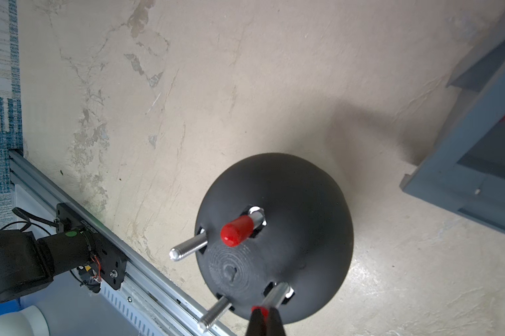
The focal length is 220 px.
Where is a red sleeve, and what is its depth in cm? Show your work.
Location: (237, 232)
Edge pixels: (222, 239), (253, 223)
Span in pixels = √((253 − 222)² + (239 − 223)²) = 35 px
Real span ≈ 1.8 cm
Depth = focal length × real span ÷ span in pixels = 220 × 1.8 ÷ 35 = 11.3 cm
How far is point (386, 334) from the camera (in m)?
0.214
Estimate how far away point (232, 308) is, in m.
0.139
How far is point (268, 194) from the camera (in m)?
0.128
